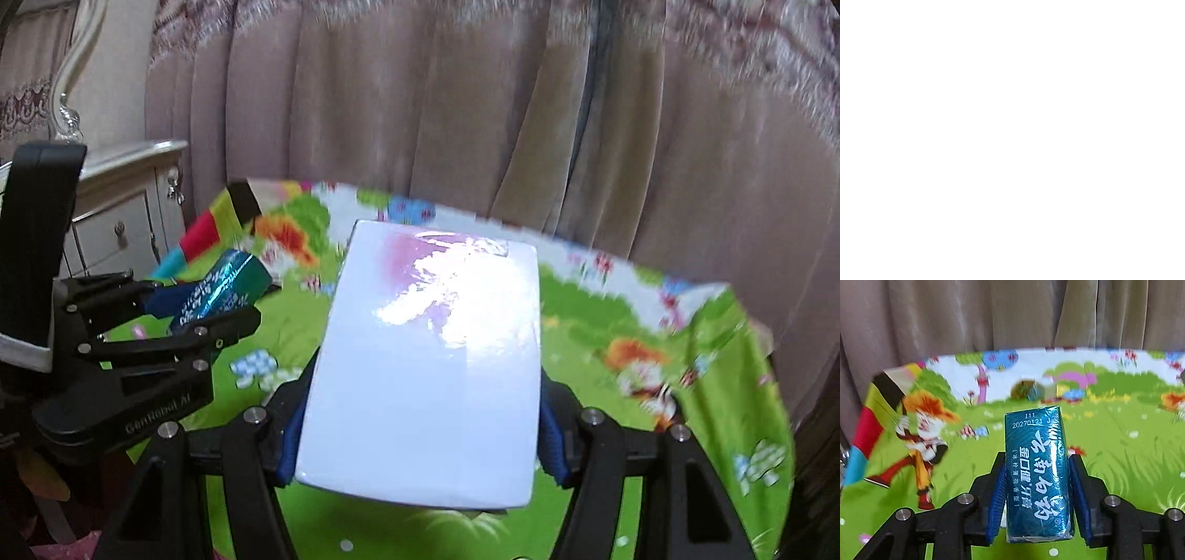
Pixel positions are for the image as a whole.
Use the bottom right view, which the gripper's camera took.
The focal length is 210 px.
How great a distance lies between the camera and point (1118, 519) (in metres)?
0.067

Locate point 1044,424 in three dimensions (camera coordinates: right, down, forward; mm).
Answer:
(16, 2, 109)

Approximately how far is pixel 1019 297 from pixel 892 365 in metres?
0.404

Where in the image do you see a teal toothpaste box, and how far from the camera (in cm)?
(1038, 475), 9.8 cm

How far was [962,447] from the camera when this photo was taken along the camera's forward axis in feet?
1.218

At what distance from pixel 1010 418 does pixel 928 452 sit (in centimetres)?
28.4

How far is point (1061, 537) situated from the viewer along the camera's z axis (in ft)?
0.282

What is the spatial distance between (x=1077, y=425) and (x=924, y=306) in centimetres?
48.2

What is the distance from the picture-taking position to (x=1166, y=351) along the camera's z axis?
57.2 centimetres

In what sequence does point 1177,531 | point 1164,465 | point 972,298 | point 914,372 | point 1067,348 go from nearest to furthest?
point 1177,531
point 1164,465
point 914,372
point 972,298
point 1067,348

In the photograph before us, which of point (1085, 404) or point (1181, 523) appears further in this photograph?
point (1085, 404)

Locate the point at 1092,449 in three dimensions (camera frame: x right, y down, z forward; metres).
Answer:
(0.131, 0.050, 0.337)

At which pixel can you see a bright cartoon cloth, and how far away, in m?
(1128, 458), 0.304 m

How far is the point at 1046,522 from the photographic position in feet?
0.285

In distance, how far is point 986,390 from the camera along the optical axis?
52.9cm

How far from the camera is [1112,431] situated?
0.367 meters

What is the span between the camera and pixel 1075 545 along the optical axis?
0.678ft

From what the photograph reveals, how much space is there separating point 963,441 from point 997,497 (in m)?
0.308

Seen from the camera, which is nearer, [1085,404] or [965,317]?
[1085,404]
